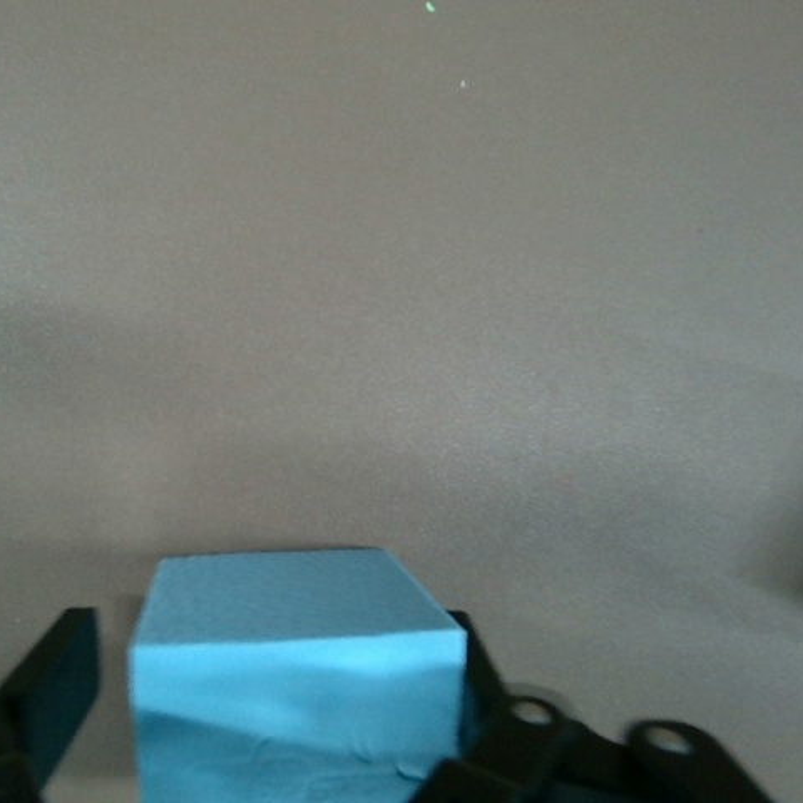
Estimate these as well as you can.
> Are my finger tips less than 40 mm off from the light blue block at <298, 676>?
No
